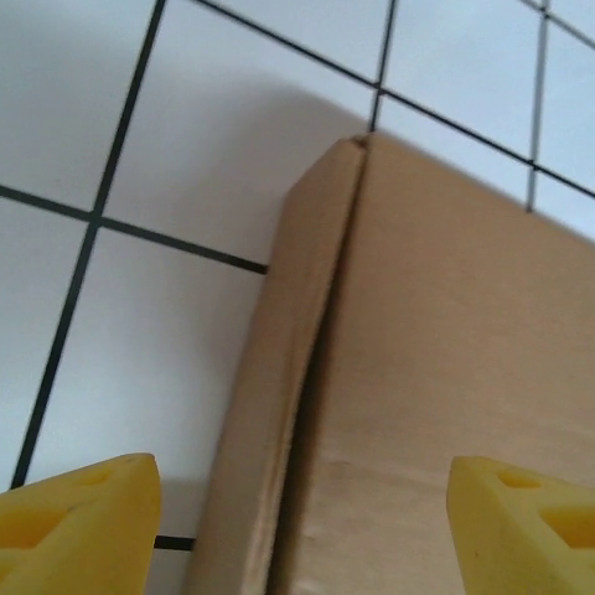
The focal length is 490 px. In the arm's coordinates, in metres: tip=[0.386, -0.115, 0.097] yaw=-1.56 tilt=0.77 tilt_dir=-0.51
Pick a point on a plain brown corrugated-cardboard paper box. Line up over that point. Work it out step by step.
Plain brown corrugated-cardboard paper box: at (485, 334)
Spot straight below the gripper: (193, 440)
Error right in the image ≈ 0.079 m
Error up in the image ≈ 0.035 m
Image right, in the arm's axes = (cos(yaw), sin(yaw)) = (cos(-1.56), sin(-1.56)) = (0.011, -1.000)
Image up, in the arm's axes = (-sin(yaw), cos(yaw)) = (1.000, 0.011)
Move = error right × image right + error up × image up = 0.079 × (0.011, -1.000) + 0.035 × (1.000, 0.011) = (0.036, -0.079) m
Goal = tip + move = (0.386, -0.115) + (0.036, -0.079) = (0.422, -0.194) m
Length of the move = √(0.036² + (-0.079)²) = 0.087 m
Lined up before moving (within 0.02 m)? 0.087 ≥ 0.02, so no
